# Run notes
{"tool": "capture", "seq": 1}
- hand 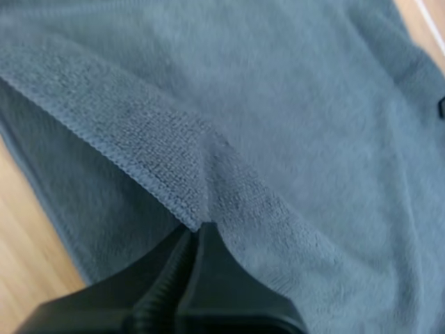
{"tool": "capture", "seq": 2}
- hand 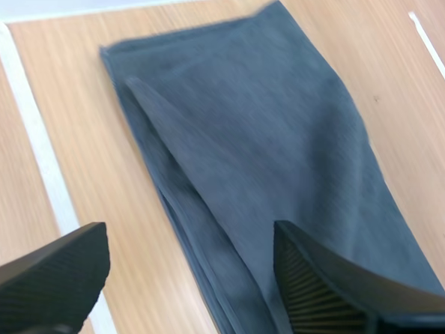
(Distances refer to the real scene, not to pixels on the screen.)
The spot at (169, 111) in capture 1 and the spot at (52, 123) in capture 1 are 5.1cm apart.
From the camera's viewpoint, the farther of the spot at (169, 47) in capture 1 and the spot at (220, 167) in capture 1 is the spot at (169, 47) in capture 1.
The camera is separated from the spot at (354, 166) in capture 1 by 22.2cm.
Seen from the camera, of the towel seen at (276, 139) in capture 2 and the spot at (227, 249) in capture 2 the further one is the towel seen at (276, 139) in capture 2.
